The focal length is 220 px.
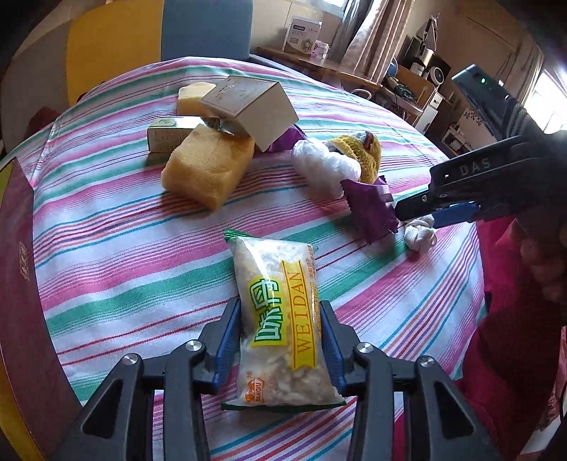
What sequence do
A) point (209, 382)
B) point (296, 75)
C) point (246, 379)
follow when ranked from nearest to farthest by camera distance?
point (209, 382) → point (246, 379) → point (296, 75)

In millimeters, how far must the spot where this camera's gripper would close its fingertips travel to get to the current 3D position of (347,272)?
59

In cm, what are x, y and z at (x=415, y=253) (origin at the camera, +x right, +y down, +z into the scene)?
(13.5, 0.6, 18.6)

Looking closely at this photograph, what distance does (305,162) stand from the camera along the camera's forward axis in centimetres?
18.8

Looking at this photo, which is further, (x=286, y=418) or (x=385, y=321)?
(x=385, y=321)

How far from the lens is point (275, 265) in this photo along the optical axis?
11.9 centimetres

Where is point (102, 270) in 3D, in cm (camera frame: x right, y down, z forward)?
(-11.9, 1.6, 11.1)

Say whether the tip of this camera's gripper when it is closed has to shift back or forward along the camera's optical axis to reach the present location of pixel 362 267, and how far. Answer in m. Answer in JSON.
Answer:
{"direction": "forward", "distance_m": 0.031}

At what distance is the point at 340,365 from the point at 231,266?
3.60 inches

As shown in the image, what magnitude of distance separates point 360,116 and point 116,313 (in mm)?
520

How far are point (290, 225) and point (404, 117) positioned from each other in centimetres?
209.0

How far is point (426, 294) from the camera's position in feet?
0.528

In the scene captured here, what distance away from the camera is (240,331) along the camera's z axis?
107 mm

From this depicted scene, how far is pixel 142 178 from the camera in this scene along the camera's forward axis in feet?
0.532

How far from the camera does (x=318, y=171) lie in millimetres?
181

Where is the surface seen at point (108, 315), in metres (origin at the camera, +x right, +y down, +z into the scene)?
(-0.102, 0.041, 0.097)

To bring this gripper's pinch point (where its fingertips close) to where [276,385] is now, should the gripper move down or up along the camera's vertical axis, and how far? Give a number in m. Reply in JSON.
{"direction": "down", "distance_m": 0.029}

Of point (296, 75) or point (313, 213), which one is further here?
point (296, 75)

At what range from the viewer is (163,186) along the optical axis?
15.4cm

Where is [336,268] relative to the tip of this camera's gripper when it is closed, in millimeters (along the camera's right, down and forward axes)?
(42, -19, 25)

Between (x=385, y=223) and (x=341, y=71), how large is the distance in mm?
950

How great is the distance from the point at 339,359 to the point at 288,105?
199 mm

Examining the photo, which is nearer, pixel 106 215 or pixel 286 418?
pixel 286 418

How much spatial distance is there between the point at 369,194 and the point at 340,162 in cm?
3.7

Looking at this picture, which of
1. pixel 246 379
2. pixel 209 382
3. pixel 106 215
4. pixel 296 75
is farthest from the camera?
pixel 296 75

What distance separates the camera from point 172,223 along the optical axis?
0.145m

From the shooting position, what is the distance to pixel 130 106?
225 millimetres
